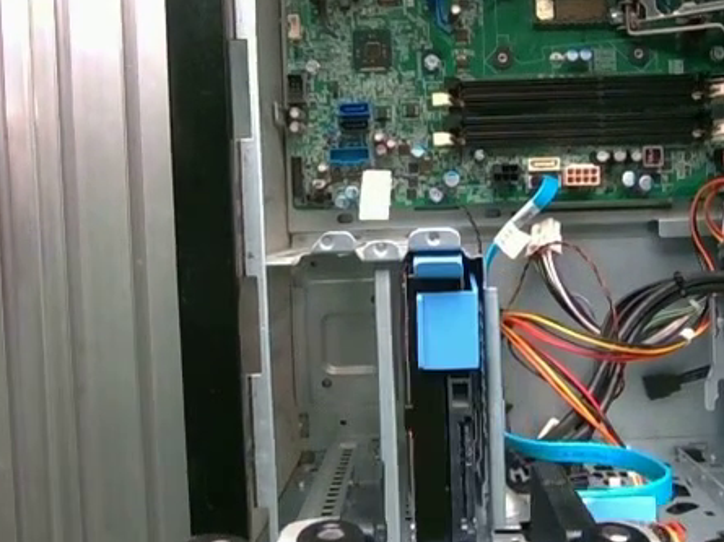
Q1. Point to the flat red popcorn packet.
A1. No flat red popcorn packet in view

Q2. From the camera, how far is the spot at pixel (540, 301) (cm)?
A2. 36.2 cm

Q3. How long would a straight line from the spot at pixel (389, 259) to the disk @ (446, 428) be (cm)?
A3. 6.3 cm

